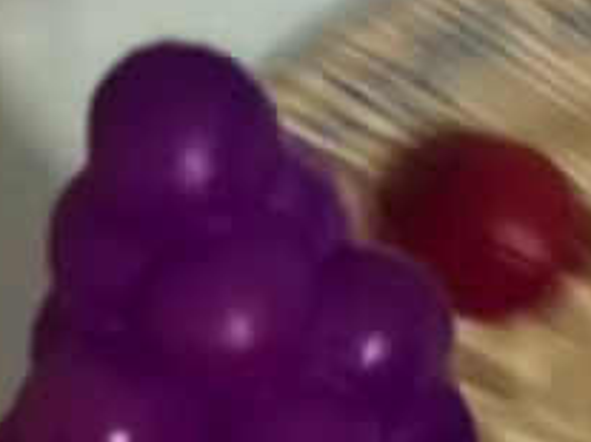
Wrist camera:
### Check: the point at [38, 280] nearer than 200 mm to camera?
no

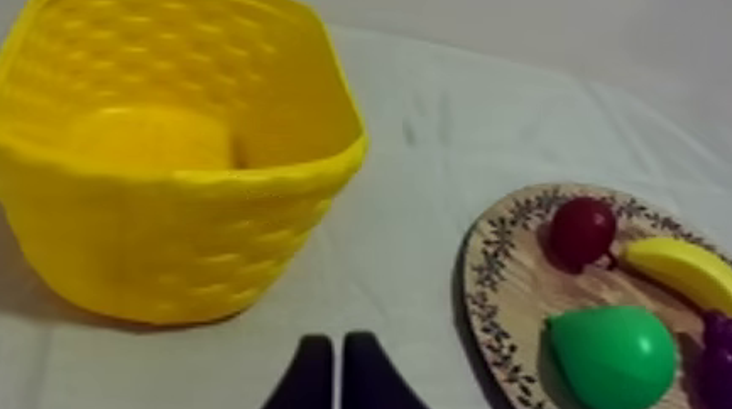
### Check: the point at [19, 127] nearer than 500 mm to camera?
yes

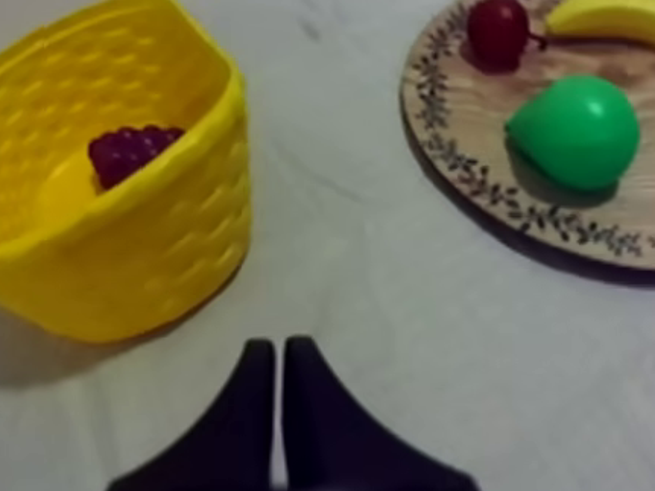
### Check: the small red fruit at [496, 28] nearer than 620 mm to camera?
yes

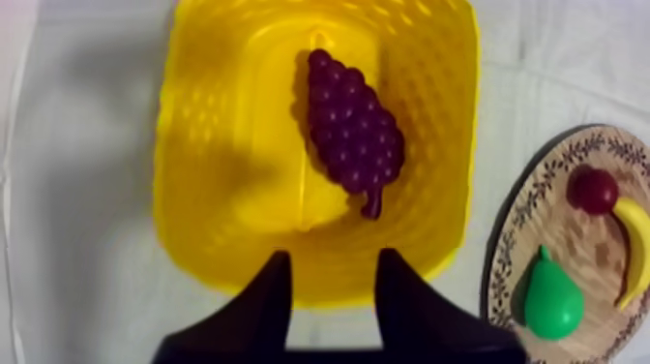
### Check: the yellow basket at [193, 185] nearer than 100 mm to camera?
no

